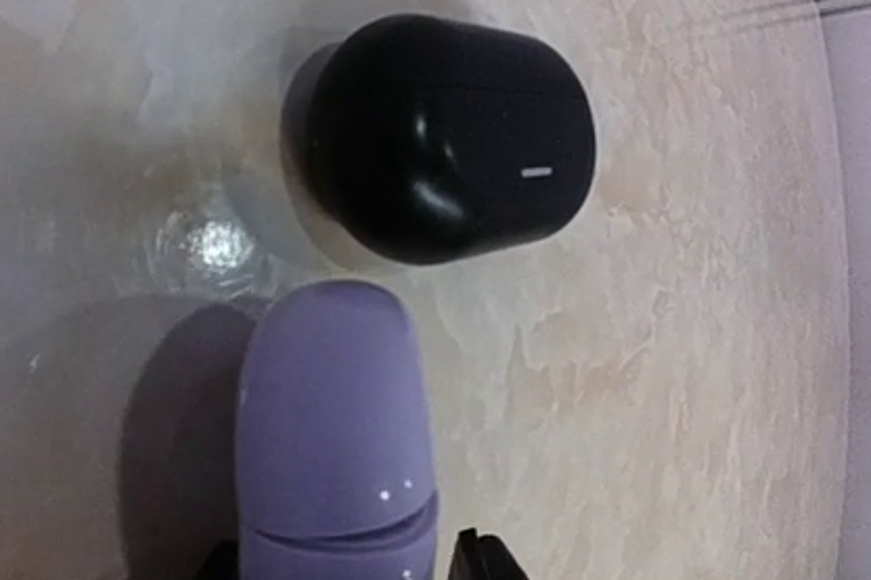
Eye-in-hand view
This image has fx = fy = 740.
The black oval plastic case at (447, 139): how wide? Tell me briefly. I'd say 3.8 centimetres.
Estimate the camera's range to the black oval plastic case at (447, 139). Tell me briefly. I'd estimate 10.4 centimetres.
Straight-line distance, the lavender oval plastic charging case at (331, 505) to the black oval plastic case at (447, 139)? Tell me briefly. I'd say 5.3 centimetres.
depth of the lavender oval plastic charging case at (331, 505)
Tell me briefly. That's 7.2 centimetres.
